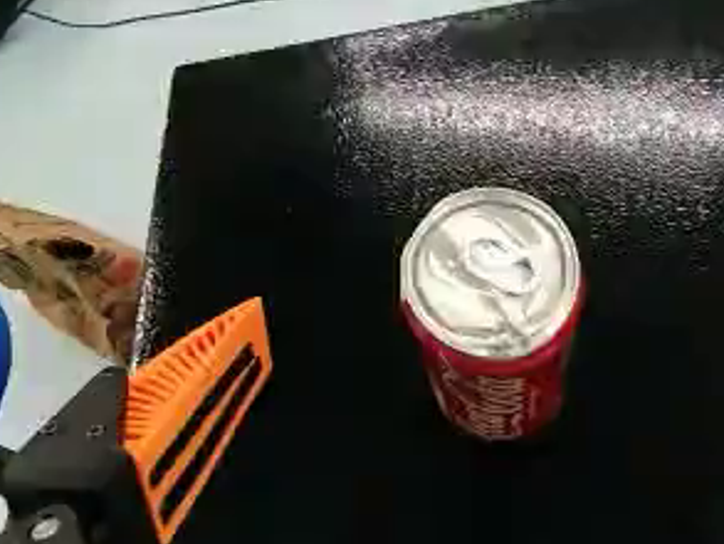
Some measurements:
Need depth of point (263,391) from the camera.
293 millimeters
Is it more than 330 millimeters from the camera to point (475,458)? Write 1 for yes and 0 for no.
0
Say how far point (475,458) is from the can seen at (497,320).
105 millimeters
